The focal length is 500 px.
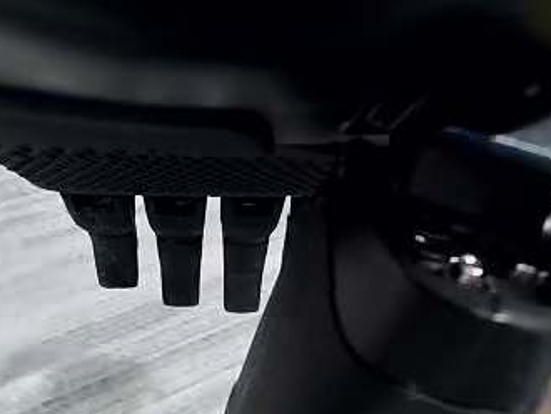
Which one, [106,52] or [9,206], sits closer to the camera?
[106,52]

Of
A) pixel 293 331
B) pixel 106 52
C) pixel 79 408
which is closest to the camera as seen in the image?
pixel 106 52

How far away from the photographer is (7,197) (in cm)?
56.9

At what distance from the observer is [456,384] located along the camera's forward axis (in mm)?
61

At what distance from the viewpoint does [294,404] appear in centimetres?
7.6

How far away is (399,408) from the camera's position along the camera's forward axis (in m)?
0.065

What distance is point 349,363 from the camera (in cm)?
6.8

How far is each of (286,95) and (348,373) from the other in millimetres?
37

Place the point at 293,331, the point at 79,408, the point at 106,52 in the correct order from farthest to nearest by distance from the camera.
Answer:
the point at 79,408, the point at 293,331, the point at 106,52

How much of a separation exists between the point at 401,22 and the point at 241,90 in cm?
1.6

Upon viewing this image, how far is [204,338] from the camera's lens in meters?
0.602

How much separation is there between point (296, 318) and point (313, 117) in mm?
31

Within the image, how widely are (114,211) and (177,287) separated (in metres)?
0.038

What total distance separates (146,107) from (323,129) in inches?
0.79

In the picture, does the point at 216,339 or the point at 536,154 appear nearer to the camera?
the point at 536,154

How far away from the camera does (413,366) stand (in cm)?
6.2

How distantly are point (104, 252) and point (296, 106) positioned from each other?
10.5cm

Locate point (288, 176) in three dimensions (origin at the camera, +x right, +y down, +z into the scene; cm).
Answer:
(0.2, -0.4, 7.4)

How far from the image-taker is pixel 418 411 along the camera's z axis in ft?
0.211

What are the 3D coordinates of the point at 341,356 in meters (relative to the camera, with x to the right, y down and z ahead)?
(0.009, 0.020, 0.068)

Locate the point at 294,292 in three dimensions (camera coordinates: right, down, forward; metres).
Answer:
(0.003, 0.013, 0.075)

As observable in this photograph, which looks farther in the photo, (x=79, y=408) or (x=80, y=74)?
(x=79, y=408)

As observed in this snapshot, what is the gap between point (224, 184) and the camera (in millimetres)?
78
